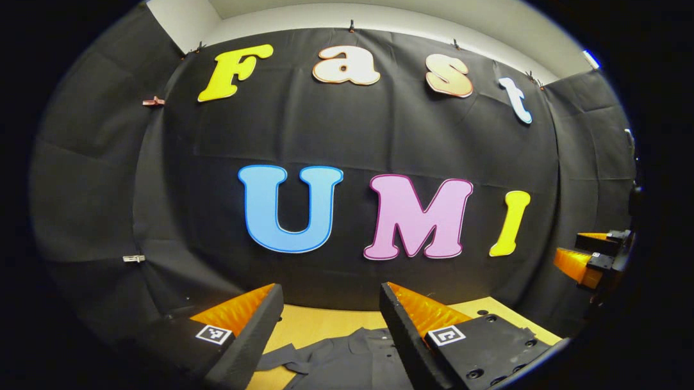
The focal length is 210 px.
[INFO] distance from camera to the spot at pixel 187,200: 60 cm.
[INFO] extra depth of the spot at pixel 313,312 over the spot at pixel 247,149: 9 cm.
[INFO] the spot at pixel 278,333 range from camera: 52 cm.
